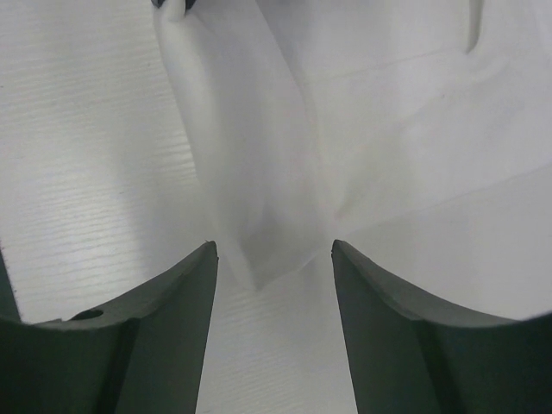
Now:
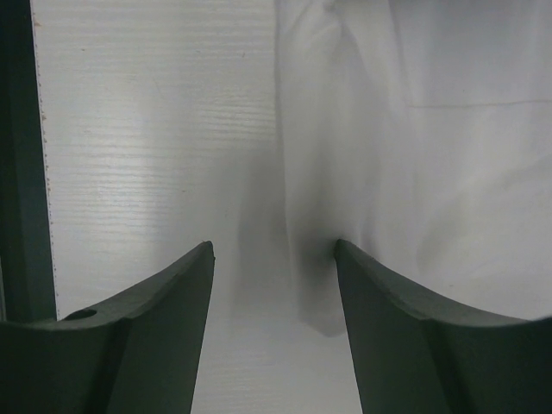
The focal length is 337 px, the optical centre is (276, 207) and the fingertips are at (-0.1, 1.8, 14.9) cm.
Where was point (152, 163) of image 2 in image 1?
[89, 174]
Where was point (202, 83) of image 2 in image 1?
[118, 95]
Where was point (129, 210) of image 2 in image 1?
[76, 221]
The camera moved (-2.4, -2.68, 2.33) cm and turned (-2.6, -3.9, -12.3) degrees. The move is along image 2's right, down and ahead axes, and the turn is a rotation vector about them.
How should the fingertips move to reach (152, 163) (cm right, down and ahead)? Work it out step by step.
In image 1: (89, 174)
Lens distortion: small
Without the rotation = (89, 174) rotated by (2.6, 3.9, 12.3) degrees = (129, 124)
Parallax in y = 124 − 163 = -39 px
Pixels from centre = 124 − 207 = -83 px
Depth = (focal length × move down − pixels from centre × move ahead) / parallax = (337 × (-2.68) − (-83) × 2.33) / (-39) = (-903.16 − (-193.39)) / (-39) = -709.77 / (-39) = 18.2 cm
Right of the camera = (x − centre x) × depth / focal length = (152 − 276) × 18.2 / 337 = -6.7 cm
Down from the camera = (y − centre y) × depth / focal length = (163 − 207) × 18.2 / 337 = -2.4 cm
From the fingertips = (right, down, depth) − fingertips = (-6.7, -2.4, 18.2) − (-0.1, 1.8, 14.9) = (-6.6, -4.2, 3.3) cm
Between the fingers? no
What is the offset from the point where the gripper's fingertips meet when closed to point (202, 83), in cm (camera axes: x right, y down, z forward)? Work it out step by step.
In image 1: (118, 95)
Lens distortion: small
Without the rotation = (118, 95) rotated by (2.6, 3.9, 12.3) degrees = (171, 52)
Parallax in x = 171 − 202 = -31 px
Pixels from centre = 171 − 276 = -105 px
Depth = (focal length × move right − pixels from centre × move ahead) / parallax = (337 × (-2.4) − (-105) × 2.33) / (-31) = (-808.8 − (-244.65)) / (-31) = -564.15 / (-31) = 18.2 cm
Right of the camera = (x − centre x) × depth / focal length = (202 − 276) × 18.2 / 337 = -4.0 cm
Down from the camera = (y − centre y) × depth / focal length = (83 − 207) × 18.2 / 337 = -6.7 cm
From the fingertips = (right, down, depth) − fingertips = (-4.0, -6.7, 18.2) − (-0.1, 1.8, 14.9) = (-3.9, -8.5, 3.3) cm
Between the fingers? no
